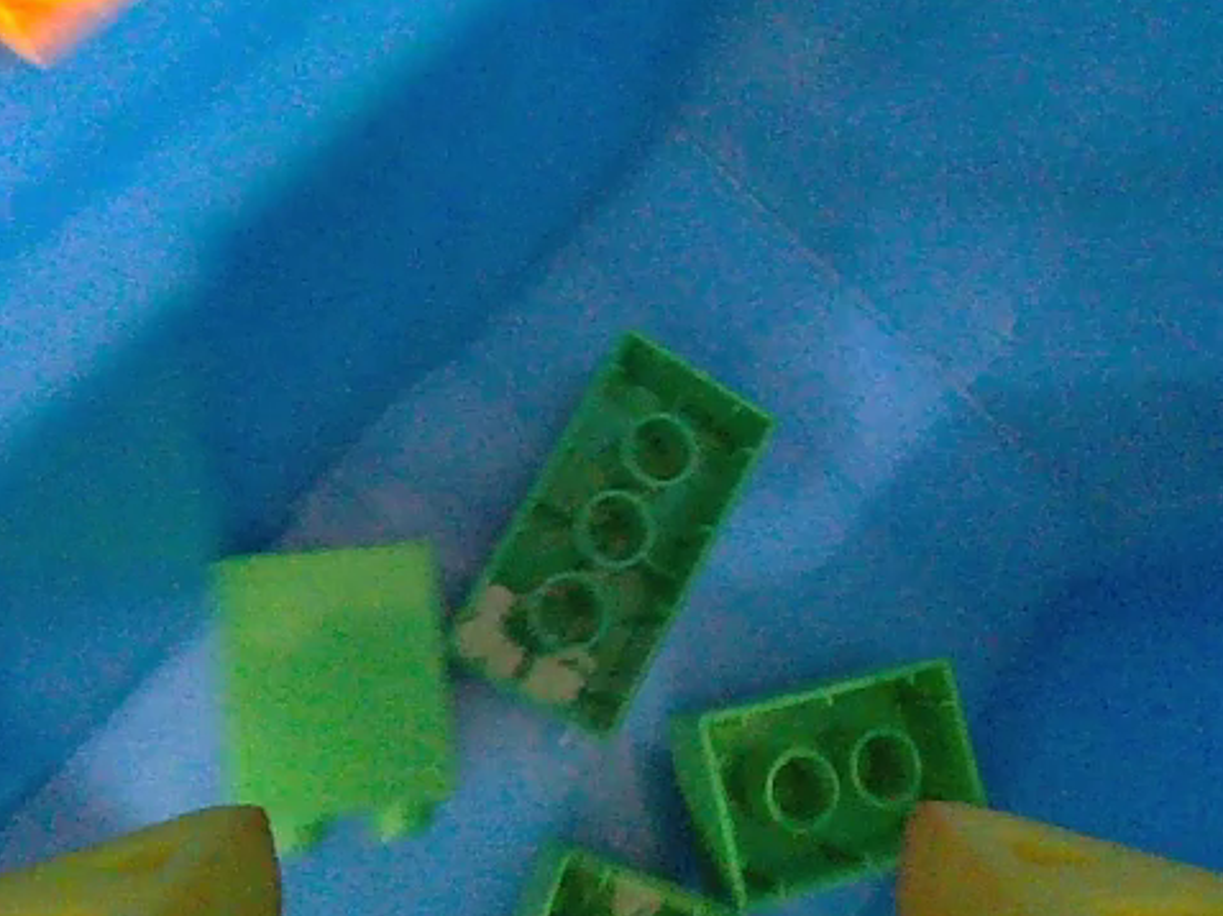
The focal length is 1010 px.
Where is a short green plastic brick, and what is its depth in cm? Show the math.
Position in the image: (331, 633)
Opposite edges: (326, 554), (345, 815)
Span in pixels = √((345 - 326)² + (815 - 554)²) = 262 px
Physical span ≈ 3.7 cm
Depth = focal length × physical span / span in pixels = 1010 × 3.7 / 262 = 14.3 cm
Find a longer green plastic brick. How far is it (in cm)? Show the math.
Position in the image: (564, 620)
Opposite edges: (525, 696), (695, 371)
Span in pixels = √((695 - 525)² + (696 - 371)²) = 367 px
Physical span ≈ 6.4 cm
Depth = focal length × physical span / span in pixels = 1010 × 6.4 / 367 = 17.6 cm
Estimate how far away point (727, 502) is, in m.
0.175
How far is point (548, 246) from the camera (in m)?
0.193
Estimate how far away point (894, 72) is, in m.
0.162
